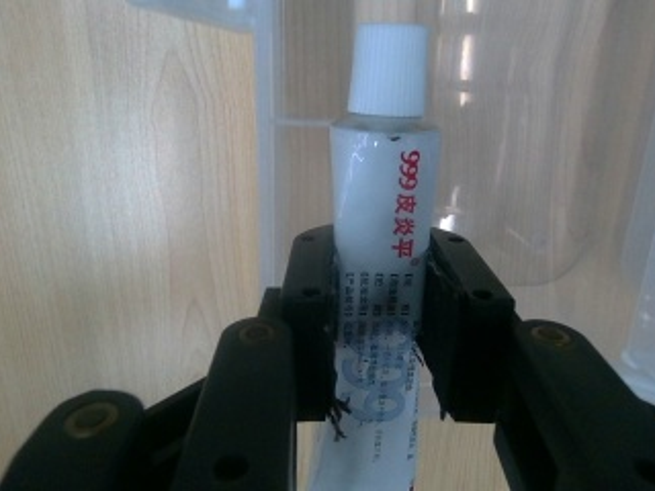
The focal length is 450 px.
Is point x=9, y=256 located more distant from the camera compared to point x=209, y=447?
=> Yes
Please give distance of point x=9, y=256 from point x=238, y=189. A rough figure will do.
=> 12 centimeters
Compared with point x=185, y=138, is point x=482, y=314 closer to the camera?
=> Yes
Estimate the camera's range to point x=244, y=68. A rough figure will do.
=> 21 centimeters
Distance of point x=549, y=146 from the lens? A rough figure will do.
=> 24 centimeters
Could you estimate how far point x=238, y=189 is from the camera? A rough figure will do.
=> 23 centimeters
